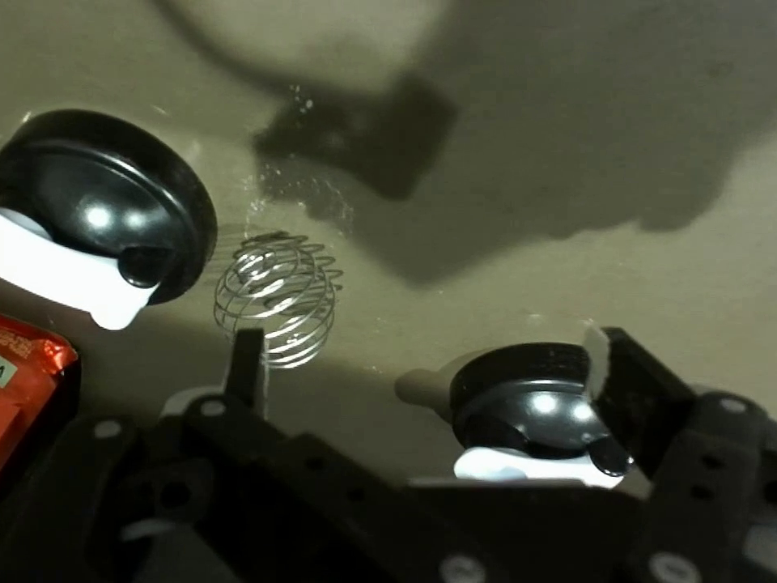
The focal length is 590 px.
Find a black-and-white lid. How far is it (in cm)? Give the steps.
Pixel: (100, 203)
Opposite edges: (50, 300), (137, 126)
Span in pixels = sqrt((137 - 50)^2 + (300 - 126)^2) = 195 px
True span: about 8.1 cm
Distance from the camera = focal length * true span / span in pixels = 590 * 8.1 / 195 = 24.5 cm
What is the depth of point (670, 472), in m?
0.090
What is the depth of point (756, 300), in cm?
24.8
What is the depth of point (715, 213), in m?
0.221
